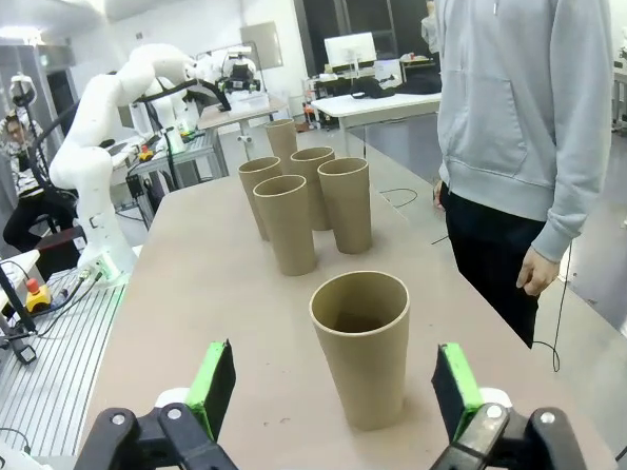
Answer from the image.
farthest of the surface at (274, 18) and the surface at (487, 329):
the surface at (274, 18)
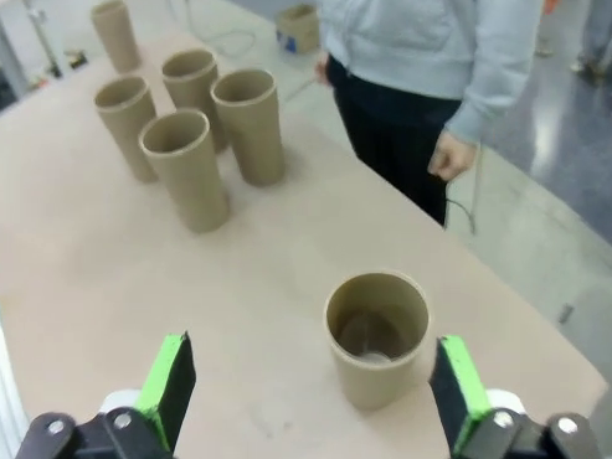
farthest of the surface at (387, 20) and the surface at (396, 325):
the surface at (387, 20)
